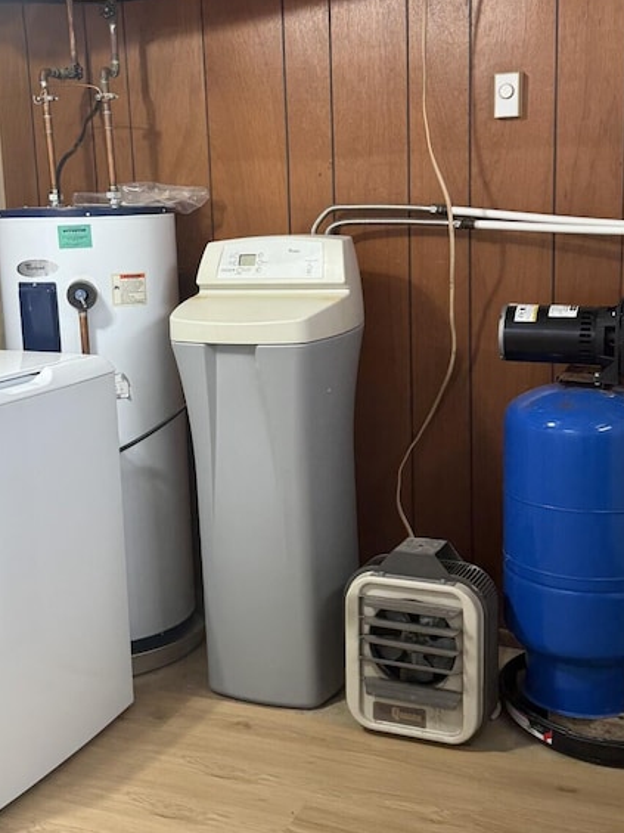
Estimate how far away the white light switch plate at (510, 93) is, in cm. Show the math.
Opposite edges: (508, 72), (508, 120)
Real size: about 12.2 cm
Size in the image = 120 - 72 = 48 px
Focal length: about 990 px
Distance = focal length * real size / size in the image = 990 * 12.2 / 48 = 251.6 cm
